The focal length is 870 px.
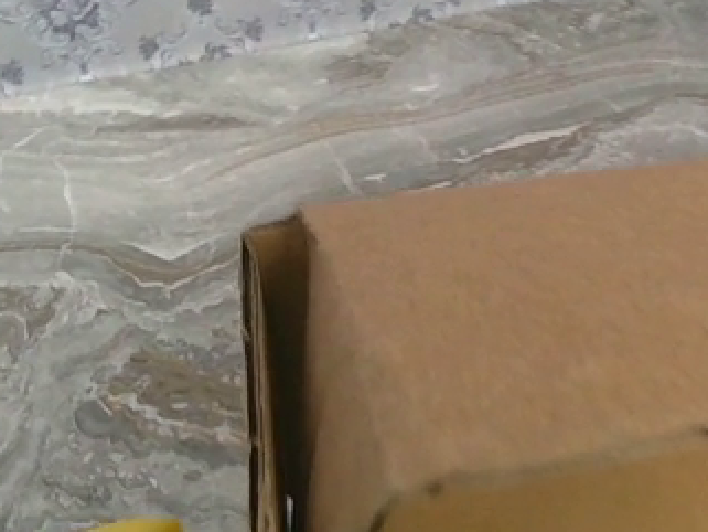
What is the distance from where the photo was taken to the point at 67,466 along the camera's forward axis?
26.1 cm

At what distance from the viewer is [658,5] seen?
467 mm

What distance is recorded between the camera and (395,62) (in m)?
0.419

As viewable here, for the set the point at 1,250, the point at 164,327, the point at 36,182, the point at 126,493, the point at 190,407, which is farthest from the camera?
the point at 36,182

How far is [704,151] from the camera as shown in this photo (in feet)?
1.229

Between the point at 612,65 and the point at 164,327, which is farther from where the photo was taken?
the point at 612,65

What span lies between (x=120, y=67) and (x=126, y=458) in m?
0.232

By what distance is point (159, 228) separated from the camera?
33.4 centimetres

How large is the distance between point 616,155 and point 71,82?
0.850ft

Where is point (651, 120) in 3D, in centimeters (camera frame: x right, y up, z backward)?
(13.8, 6.7, -38.8)

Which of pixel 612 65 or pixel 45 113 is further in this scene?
pixel 612 65

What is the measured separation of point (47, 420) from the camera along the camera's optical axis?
0.894ft

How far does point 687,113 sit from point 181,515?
287 mm

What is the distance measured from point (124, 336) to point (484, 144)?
0.562ft

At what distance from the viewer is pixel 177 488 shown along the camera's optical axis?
0.840ft

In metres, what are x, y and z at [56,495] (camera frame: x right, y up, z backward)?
(-0.084, -0.065, -0.255)

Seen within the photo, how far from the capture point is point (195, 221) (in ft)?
1.103
